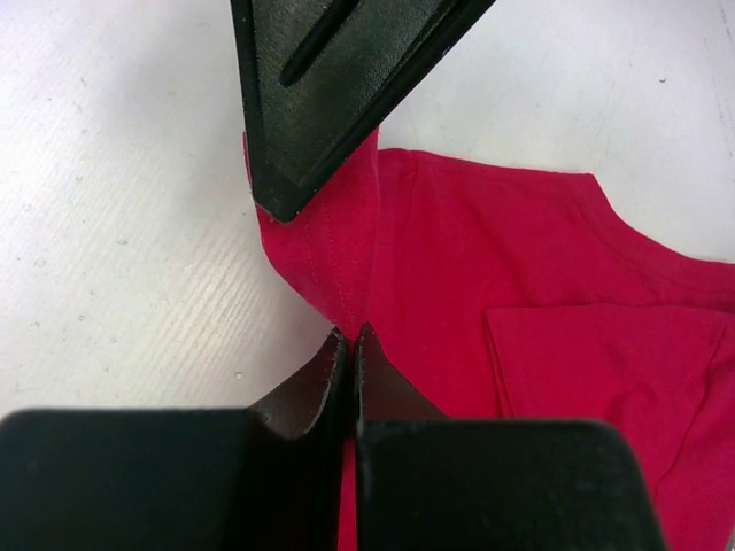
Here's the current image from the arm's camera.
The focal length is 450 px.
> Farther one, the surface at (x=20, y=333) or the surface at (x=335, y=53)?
The surface at (x=20, y=333)
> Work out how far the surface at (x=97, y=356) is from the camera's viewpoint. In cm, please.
22.6 centimetres
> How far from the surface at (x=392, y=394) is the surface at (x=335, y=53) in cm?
7.7 centimetres
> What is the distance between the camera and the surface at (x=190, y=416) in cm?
3.4 centimetres
